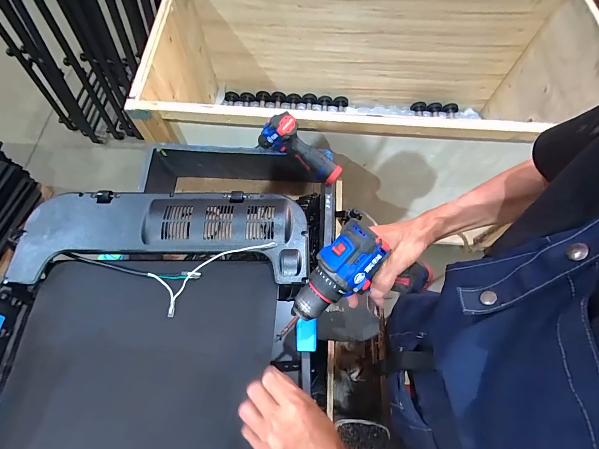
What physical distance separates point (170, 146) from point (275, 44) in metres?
0.726

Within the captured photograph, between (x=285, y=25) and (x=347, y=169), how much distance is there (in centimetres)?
65.7

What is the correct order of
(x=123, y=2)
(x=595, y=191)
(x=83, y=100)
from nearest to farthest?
(x=595, y=191) → (x=123, y=2) → (x=83, y=100)

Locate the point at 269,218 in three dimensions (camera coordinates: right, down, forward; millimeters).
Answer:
(-51, -11, 528)

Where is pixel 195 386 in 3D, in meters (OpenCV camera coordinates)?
(-0.172, 0.267, 0.512)

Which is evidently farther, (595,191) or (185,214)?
(185,214)

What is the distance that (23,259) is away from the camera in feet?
1.658

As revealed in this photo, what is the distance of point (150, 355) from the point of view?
19.74 inches

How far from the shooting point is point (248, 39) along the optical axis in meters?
1.217

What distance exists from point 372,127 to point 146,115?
1.797 ft

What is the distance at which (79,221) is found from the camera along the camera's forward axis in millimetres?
535

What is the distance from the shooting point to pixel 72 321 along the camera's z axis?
0.481 metres

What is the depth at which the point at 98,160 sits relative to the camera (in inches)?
69.56

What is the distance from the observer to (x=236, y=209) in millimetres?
535

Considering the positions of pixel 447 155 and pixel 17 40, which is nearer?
pixel 447 155

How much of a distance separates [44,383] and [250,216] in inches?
15.04

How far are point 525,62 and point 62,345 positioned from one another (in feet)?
5.477

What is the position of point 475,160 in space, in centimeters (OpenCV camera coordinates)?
(50.0, -18.2, 88.4)

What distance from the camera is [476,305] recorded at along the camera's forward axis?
0.970 feet

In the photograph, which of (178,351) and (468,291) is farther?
(178,351)

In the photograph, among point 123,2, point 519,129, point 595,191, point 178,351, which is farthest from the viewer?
point 123,2

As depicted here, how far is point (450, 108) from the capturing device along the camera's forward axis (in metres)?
1.464

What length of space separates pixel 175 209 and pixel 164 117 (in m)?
0.356
